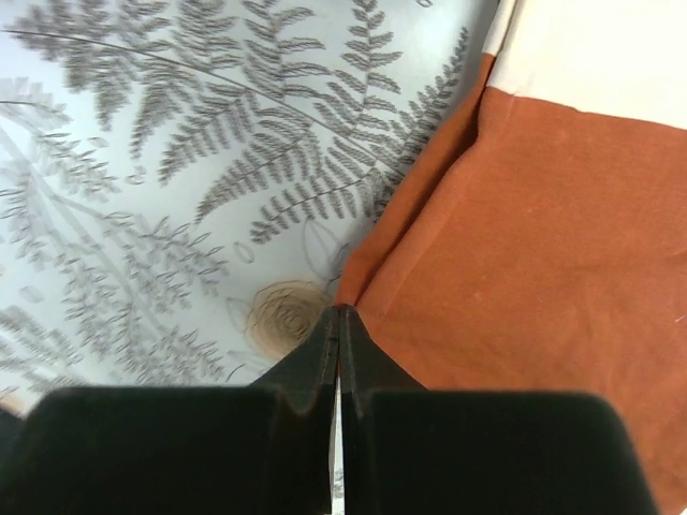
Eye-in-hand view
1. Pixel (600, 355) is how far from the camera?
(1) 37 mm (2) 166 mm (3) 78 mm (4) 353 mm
(2) 166 mm
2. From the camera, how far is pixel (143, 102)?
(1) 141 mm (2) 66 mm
(1) 141 mm
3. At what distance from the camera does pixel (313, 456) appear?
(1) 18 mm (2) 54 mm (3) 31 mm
(2) 54 mm
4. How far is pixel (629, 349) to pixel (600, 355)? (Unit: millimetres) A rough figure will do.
11 mm
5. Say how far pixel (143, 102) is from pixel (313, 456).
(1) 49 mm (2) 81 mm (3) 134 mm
(3) 134 mm
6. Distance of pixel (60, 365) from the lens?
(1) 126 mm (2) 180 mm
(2) 180 mm
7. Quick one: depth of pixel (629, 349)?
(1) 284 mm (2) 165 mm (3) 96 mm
(2) 165 mm
